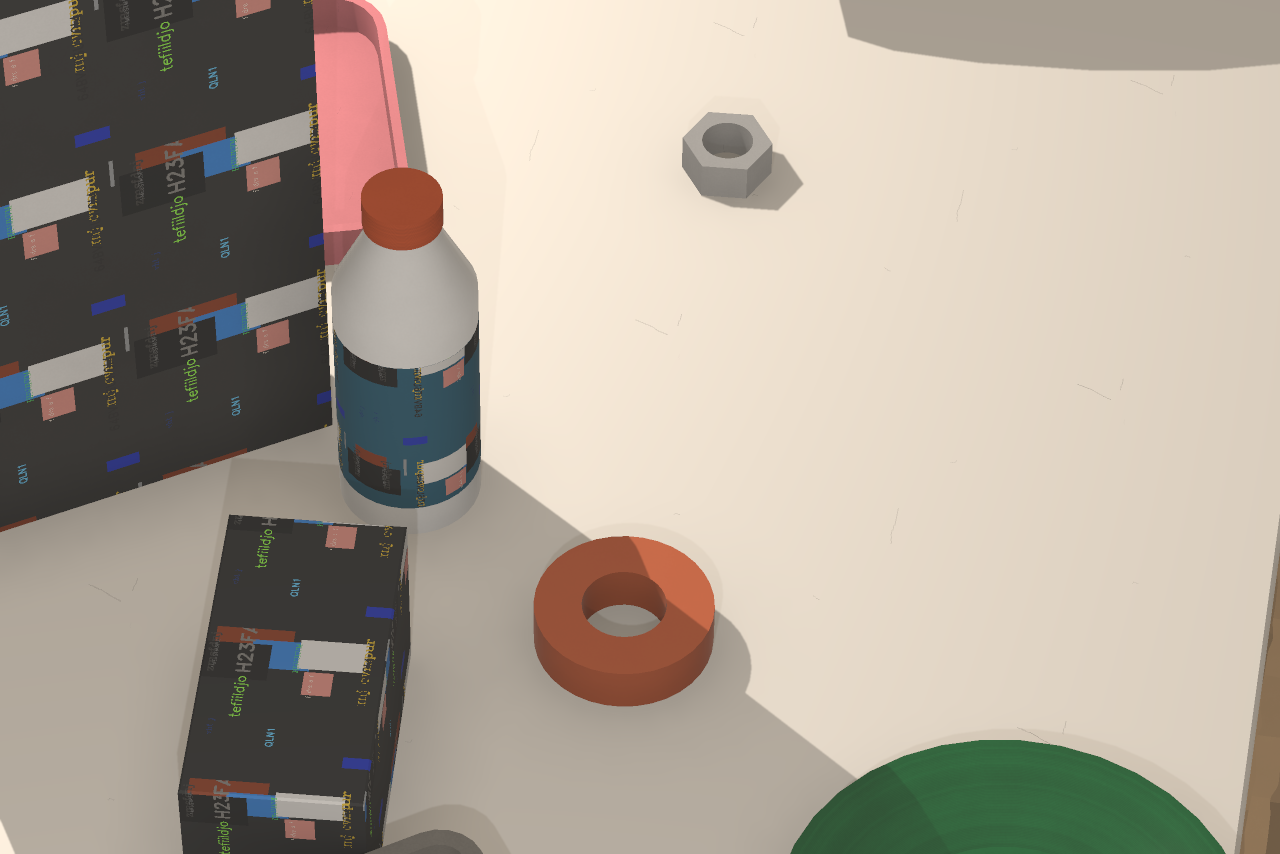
The nut at (730, 140) and the box at (299, 690) sit about 1.3 ft from each other.
The surface at (274, 209) and the surface at (446, 67) sit about 0.8 ft from each other.
The bottle at (406, 361) and the surface at (241, 571) sit about 0.3 ft from each other.
